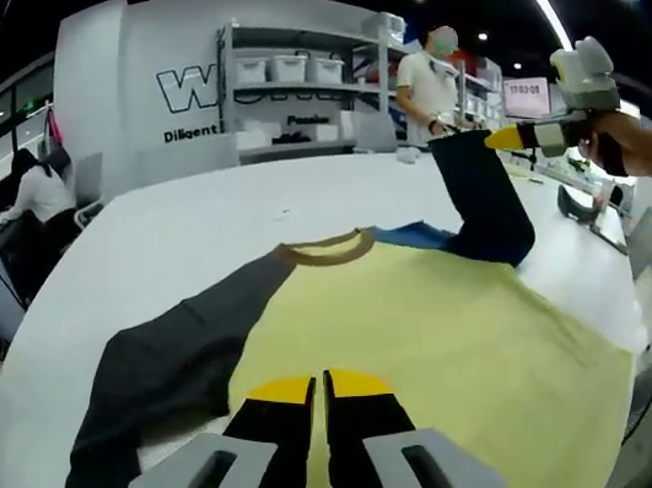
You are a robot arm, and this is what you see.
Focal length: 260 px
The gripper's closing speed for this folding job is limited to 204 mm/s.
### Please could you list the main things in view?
There is a long-sleeved top, a white table, gripper jaws, metal shelves with bins, wall lettering, a screen and two people.

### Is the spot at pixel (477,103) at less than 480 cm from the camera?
Yes.

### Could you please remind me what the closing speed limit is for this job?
204 mm/s

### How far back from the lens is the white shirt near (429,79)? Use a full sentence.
The image puts the white shirt near (429,79) at a depth of 124.8 cm.

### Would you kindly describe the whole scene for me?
A long-sleeved garment is spread out on a white surface, with a gripper in the foreground and another gripping device holding one of its sleeves up. Behind it are metal shelves with bins, a wall with lettering, and a person standing. Another person is seated off to the left.

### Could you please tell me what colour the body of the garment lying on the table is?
Pale yellow

